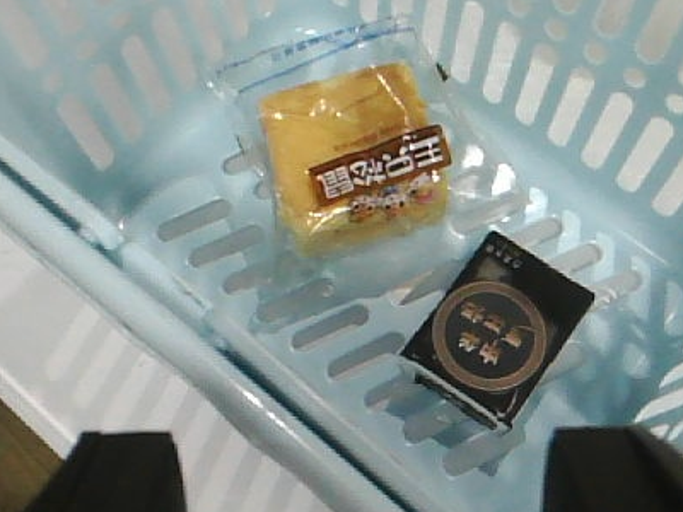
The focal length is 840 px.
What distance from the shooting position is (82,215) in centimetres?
21.9

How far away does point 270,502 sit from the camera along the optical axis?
369mm

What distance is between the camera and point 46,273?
41.3 centimetres

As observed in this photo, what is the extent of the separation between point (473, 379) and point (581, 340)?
2.55 inches

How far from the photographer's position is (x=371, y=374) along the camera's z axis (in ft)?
1.255

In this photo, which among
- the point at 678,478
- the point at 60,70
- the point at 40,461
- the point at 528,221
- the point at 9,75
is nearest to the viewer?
the point at 678,478

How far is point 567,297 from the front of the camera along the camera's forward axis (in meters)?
0.366

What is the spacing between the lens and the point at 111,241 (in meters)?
0.218

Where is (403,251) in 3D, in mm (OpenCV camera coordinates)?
(30, -2, 406)

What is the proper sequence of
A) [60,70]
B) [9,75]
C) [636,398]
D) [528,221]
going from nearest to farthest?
[9,75], [60,70], [636,398], [528,221]

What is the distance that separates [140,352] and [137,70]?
0.130m

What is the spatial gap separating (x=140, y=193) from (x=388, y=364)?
0.149 metres

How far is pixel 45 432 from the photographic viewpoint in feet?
1.262

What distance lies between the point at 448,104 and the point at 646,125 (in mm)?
109

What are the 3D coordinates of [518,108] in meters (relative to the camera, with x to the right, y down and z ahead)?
(0.084, -0.070, 0.401)

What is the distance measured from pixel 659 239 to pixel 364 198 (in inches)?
5.63

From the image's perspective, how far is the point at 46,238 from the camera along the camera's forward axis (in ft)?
0.710

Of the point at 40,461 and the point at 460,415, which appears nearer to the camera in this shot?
the point at 460,415

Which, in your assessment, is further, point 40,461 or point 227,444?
point 40,461

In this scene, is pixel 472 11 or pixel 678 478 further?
pixel 472 11

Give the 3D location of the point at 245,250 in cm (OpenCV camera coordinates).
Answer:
(-4.7, -0.3, 40.9)

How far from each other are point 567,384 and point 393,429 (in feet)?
0.266

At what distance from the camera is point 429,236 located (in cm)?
40.9
